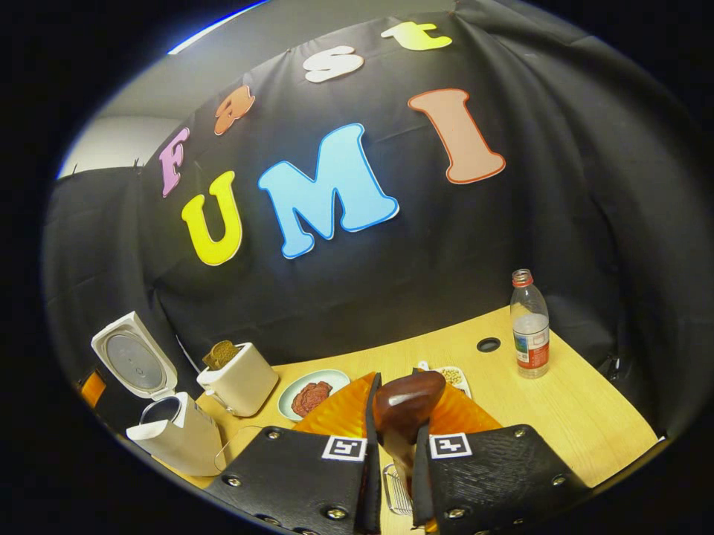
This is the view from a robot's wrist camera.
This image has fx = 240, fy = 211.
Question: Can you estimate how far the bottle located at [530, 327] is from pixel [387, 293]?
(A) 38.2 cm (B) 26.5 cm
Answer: (A)

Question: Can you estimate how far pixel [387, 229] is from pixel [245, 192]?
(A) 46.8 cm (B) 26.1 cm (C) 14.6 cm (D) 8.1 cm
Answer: (A)

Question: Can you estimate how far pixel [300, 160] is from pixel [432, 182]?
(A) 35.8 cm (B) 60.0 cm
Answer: (A)

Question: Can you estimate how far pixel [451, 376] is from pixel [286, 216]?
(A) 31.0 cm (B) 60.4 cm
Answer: (B)

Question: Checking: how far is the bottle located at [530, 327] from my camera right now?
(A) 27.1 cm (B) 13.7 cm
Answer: (A)

